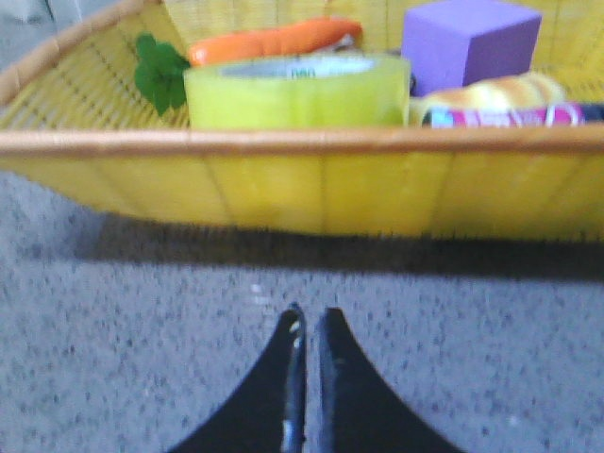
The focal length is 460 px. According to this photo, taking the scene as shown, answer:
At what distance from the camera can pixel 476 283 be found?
0.20 meters

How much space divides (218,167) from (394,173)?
65mm

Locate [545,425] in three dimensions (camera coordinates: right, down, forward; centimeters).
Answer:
(7.6, 6.6, 14.8)

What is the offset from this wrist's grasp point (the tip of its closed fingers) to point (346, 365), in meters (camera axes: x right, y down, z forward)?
(0.007, -0.005, -0.032)

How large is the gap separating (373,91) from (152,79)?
6.94 inches

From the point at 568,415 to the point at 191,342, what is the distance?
0.437 ft

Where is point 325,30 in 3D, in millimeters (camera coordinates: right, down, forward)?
(15, -147, 366)

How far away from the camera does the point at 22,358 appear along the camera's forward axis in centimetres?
17.6

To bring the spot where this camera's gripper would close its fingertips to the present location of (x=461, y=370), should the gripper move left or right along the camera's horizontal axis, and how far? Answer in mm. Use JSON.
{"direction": "right", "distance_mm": 55}

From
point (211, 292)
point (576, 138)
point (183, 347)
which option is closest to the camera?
point (576, 138)

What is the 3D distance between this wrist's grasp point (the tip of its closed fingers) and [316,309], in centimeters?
7.4

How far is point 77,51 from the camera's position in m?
0.28

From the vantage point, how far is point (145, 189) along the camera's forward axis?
194 millimetres

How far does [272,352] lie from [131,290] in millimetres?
133

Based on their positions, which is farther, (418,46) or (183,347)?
(418,46)

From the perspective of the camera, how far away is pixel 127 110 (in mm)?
306

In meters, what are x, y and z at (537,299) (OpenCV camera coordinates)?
(0.095, 0.034, 0.191)

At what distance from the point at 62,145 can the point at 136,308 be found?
71 mm

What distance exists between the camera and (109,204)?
8.33 inches

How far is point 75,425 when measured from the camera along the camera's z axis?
6.03 inches

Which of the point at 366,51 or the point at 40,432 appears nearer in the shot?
the point at 40,432

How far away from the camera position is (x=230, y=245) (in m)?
0.23

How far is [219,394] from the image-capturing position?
6.32 inches

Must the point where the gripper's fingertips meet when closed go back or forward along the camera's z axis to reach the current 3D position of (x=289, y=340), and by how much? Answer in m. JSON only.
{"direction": "back", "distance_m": 0.023}

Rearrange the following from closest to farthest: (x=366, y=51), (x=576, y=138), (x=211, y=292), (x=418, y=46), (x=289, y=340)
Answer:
1. (x=289, y=340)
2. (x=576, y=138)
3. (x=211, y=292)
4. (x=418, y=46)
5. (x=366, y=51)

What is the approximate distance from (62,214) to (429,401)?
0.682ft

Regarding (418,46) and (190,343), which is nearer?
(190,343)
